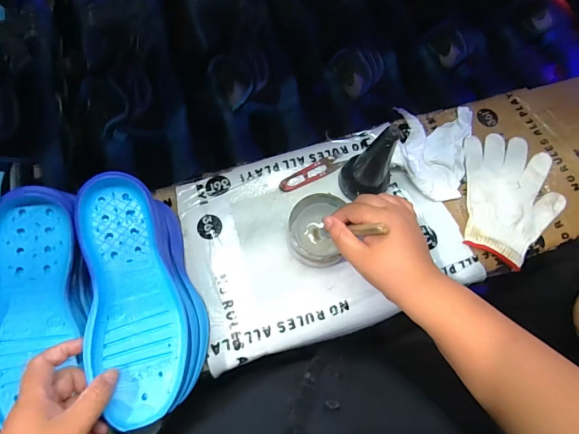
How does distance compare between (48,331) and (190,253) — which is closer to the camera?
(48,331)

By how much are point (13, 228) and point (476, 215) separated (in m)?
0.553

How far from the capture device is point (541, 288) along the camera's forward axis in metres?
0.628

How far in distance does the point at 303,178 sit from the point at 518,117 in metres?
0.373

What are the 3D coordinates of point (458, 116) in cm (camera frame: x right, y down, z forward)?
(26.2, -15.6, 53.7)

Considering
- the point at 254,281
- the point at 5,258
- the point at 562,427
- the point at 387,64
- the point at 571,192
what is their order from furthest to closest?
the point at 387,64
the point at 571,192
the point at 254,281
the point at 5,258
the point at 562,427

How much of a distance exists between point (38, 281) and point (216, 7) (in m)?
0.545

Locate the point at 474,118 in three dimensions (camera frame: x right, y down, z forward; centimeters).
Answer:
(29.2, -15.6, 54.5)

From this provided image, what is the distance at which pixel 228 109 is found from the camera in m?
0.576

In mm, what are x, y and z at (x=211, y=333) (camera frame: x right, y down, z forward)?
(-92, 137, 439)

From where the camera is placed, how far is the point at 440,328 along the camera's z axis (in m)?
0.322

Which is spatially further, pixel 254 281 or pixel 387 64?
pixel 387 64

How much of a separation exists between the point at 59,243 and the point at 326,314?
12.03 inches

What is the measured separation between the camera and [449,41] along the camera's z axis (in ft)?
1.991

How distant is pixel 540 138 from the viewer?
0.544m

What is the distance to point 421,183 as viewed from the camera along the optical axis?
0.492 metres

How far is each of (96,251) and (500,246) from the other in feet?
1.600

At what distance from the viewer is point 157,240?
15.44 inches

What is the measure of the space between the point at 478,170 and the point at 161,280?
1.471 feet

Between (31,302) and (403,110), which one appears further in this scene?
(403,110)

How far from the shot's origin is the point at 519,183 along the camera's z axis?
510mm

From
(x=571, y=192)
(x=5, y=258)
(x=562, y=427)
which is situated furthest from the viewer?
(x=571, y=192)

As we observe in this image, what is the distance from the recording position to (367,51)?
59.3 cm
